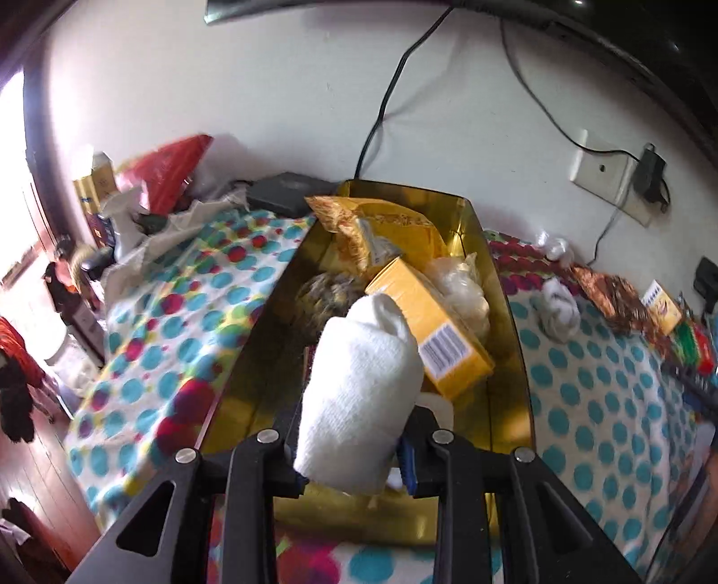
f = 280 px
Q: Camera distance of the gold box located at x=507, y=360? Roughly is fine.
A: About 0.15 meters.
Q: Determine whether the yellow snack bag located at x=373, y=229 or the rolled white sock located at x=359, y=395 is closer to the camera.
A: That would be the rolled white sock.
Q: The yellow carton located at x=431, y=333 or the red bag located at x=166, y=171: which one is nearer the camera?
A: The yellow carton, by the look of it.
Q: what is distance of pixel x=164, y=138 to the camera
Roughly is fine.
A: Depth: 0.42 meters.
Q: How far does the camera sit from pixel x=284, y=147? Roughly is fine.
A: Estimated at 0.39 meters.
Q: What's the z-distance of pixel x=261, y=132 from the camera? Roughly is fine.
A: It's 0.38 meters away.
